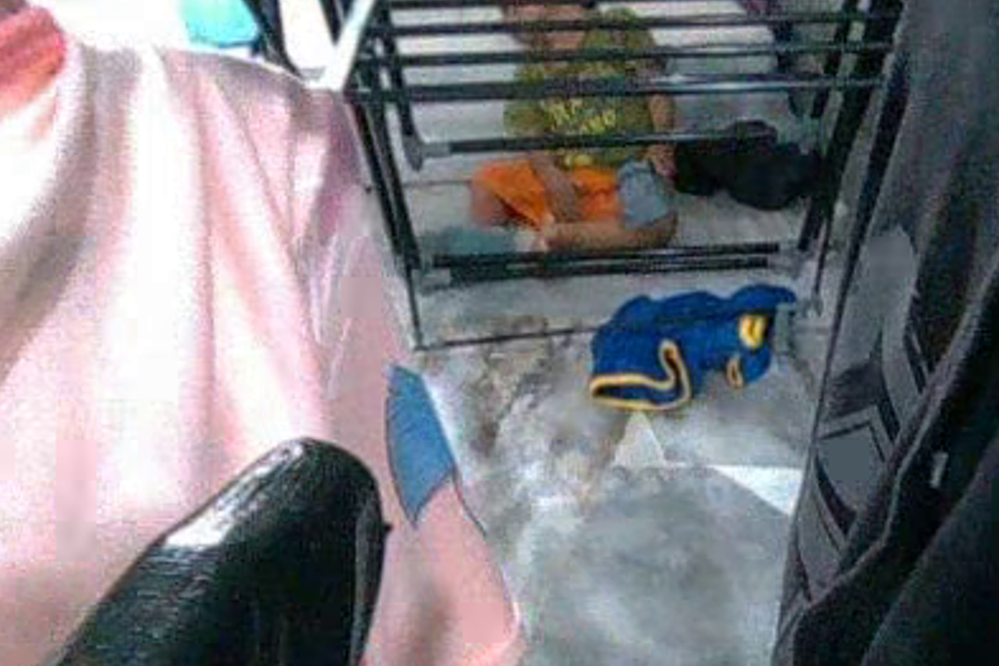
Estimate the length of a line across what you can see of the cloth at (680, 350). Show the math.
True size ≈ 22.3 cm
Edges: (592, 360), (771, 341)
Size in the image = √((771 - 592)² + (360 - 341)²) = 180 px
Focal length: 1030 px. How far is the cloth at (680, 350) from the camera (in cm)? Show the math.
Distance from the camera = focal length × true size / size in the image = 1030 × 22.3 / 180 = 127.6 cm
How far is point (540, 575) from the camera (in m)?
1.042
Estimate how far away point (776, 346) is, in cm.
130.2
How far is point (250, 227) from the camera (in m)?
0.290
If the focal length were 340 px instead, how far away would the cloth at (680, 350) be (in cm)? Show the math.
Distance from the camera = focal length × true size / size in the image = 340 × 22.3 / 180 = 42.1 cm
